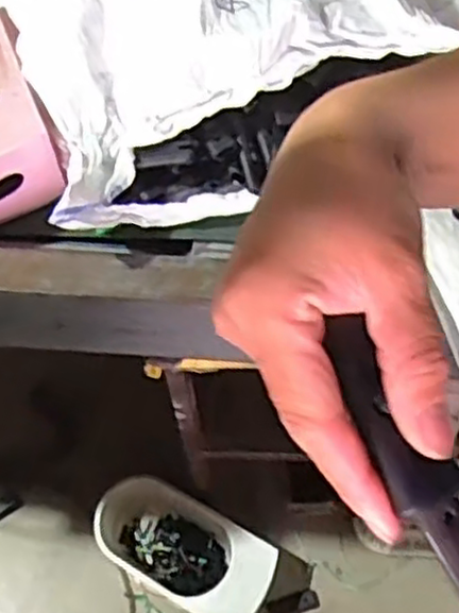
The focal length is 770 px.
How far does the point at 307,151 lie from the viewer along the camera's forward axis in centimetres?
25.8

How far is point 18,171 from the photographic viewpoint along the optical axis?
671mm

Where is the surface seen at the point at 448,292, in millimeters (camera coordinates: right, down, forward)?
(180, -12, 635)

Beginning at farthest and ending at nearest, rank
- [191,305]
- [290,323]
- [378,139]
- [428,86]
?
[191,305]
[428,86]
[378,139]
[290,323]

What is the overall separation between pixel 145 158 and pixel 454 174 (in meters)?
0.407

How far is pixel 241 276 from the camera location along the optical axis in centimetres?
23.8

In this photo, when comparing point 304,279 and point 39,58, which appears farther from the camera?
point 39,58

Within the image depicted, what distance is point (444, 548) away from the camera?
0.247m

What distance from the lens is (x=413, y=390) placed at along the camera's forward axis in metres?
0.239

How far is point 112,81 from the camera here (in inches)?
26.64

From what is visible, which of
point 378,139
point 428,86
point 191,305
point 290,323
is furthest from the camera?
point 191,305

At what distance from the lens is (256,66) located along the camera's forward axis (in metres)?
0.679

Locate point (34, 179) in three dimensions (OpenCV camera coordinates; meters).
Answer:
(-0.177, -0.116, 0.688)

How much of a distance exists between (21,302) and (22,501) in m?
0.834

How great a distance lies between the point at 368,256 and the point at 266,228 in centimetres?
3.3

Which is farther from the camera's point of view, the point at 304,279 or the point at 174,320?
the point at 174,320

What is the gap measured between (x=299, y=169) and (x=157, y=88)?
0.459m

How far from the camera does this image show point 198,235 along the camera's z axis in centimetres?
69.3

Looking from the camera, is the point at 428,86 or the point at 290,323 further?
the point at 428,86

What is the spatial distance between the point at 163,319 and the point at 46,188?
0.550 ft

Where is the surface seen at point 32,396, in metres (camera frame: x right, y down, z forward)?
(-0.379, 0.169, 1.508)

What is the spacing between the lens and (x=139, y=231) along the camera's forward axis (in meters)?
0.696

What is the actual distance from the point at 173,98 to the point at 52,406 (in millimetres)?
977
